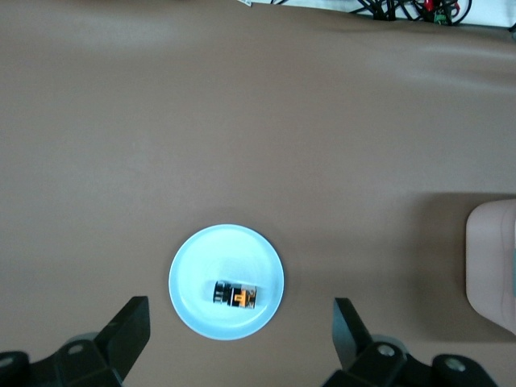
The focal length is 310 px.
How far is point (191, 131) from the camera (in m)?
0.527
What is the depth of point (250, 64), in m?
0.535
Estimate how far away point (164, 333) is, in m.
0.515
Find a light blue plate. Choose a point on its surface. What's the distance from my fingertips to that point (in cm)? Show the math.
Where the fingertips would meet: pixel (240, 315), depth ≈ 16.4 cm
Light blue plate: pixel (231, 253), depth ≈ 52.1 cm
Ahead = object depth - fingertip depth = 52.1 - 16.4 = 35.7 cm
Right of the fingertips ≈ -3.8 cm
Down from the fingertips ≈ 3.2 cm
Total distance = sqrt(ahead^2 + right^2 + down^2) = sqrt(35.7^2 + (-3.8)^2 + 3.2^2) = 36.0 cm
